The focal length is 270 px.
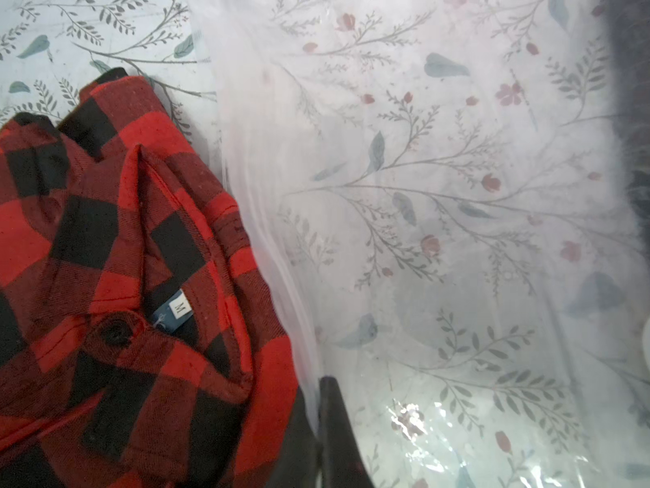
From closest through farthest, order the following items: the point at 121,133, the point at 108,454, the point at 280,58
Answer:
the point at 108,454 → the point at 121,133 → the point at 280,58

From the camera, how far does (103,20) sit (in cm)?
23.5

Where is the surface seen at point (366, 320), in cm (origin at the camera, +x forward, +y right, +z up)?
(16.6, 2.5, -4.3)

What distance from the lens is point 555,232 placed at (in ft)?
0.542

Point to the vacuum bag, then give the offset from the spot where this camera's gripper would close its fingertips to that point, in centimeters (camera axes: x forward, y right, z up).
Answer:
[437, 212], offset (7.8, 7.3, 6.8)

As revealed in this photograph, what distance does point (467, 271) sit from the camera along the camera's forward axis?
0.166 meters

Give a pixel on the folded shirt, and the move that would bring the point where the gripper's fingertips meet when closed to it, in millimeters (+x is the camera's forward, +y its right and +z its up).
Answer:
(37, 254), offset (67, -175, 43)

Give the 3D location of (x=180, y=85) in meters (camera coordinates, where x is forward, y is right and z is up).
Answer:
(0.213, -0.116, 0.118)

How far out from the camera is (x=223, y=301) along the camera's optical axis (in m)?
0.148

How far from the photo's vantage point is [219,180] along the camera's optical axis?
19.3cm

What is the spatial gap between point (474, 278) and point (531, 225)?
0.150ft

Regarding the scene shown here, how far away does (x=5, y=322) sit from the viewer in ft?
0.502

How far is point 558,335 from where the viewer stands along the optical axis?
15.5cm

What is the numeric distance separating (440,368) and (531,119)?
158mm

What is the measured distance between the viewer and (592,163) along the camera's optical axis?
17.0 centimetres

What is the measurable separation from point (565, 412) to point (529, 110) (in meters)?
0.167

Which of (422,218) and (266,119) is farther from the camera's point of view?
(266,119)

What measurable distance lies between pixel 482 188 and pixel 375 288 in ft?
0.294

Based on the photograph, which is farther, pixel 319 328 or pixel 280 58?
pixel 280 58

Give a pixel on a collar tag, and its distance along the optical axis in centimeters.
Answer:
(179, 308), 16.0 centimeters
